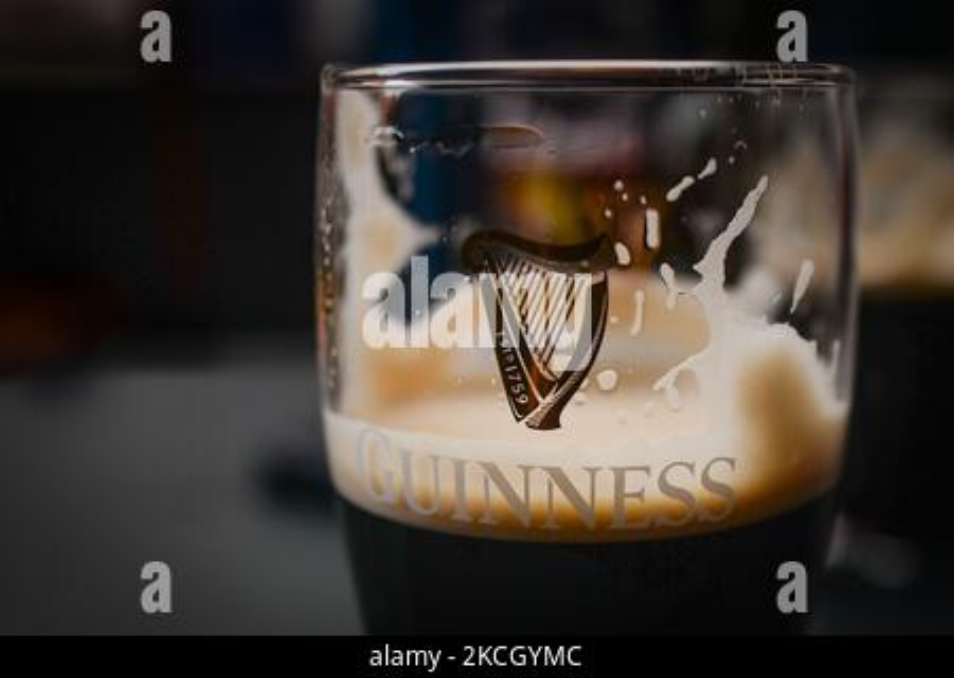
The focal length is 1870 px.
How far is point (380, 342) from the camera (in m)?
0.318
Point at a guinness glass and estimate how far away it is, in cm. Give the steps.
Position in the image: (584, 342)
Opposite edges: (575, 630), (596, 62)
Apparent span = sqrt((596 - 575)^2 + (630 - 62)^2) = 568 px
Physical span: about 9.1 cm
Distance from the camera = focal length * physical span / apparent span = 1870 * 9.1 / 568 = 30.0 cm
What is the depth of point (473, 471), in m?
0.301
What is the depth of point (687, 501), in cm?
29.9
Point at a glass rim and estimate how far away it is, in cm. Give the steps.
Position in the image: (590, 77)
Opposite edges: (323, 77), (853, 73)
Apparent span = sqrt((853 - 323)^2 + (77 - 73)^2) = 530 px
Physical span: about 8.2 cm
Distance from the camera = focal length * physical span / apparent span = 1870 * 8.2 / 530 = 28.9 cm
